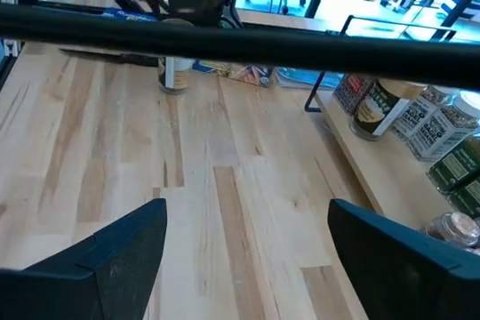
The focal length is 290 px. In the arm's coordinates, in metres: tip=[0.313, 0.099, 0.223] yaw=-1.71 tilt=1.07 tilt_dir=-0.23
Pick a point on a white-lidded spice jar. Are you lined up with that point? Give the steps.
White-lidded spice jar: pixel (436, 96)
Spot straight below the gripper: below the picture
Error right in the picture ≈ 0.325 m
Error up in the picture ≈ 0.289 m
Picture right, in the arm's axes = (cos(yaw), sin(yaw)) = (cos(-1.71), sin(-1.71)) = (-0.139, -0.990)
Picture up, in the arm's axes = (-sin(yaw), cos(yaw)) = (0.990, -0.139)
Move = error right · picture right + error up · picture up = 0.325 · (-0.139, -0.990) + 0.289 · (0.990, -0.139) = (0.241, -0.362) m
Target = tip + move = (0.313, 0.099) + (0.241, -0.362) = (0.554, -0.263) m
Length of the move = √(0.241² + (-0.362)²) = 0.435 m
Lined up (within 0.02 m)? 0.435 ≥ 0.02, so no
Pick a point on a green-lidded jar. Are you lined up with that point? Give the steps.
Green-lidded jar: pixel (476, 154)
Spot straight below the gripper: below the picture
Error right in the picture ≈ 0.343 m
Error up in the picture ≈ 0.191 m
Picture right, in the arm's axes = (cos(yaw), sin(yaw)) = (cos(-1.71), sin(-1.71)) = (-0.139, -0.990)
Picture up, in the arm's axes = (-sin(yaw), cos(yaw)) = (0.990, -0.139)
Move = error right · picture right + error up · picture up = 0.343 · (-0.139, -0.990) + 0.191 · (0.990, -0.139) = (0.141, -0.366) m
Target = tip + move = (0.313, 0.099) + (0.141, -0.366) = (0.454, -0.267) m
Length of the move = √(0.141² + (-0.366)²) = 0.392 m
Lined up (within 0.02 m)? 0.392 ≥ 0.02, so no
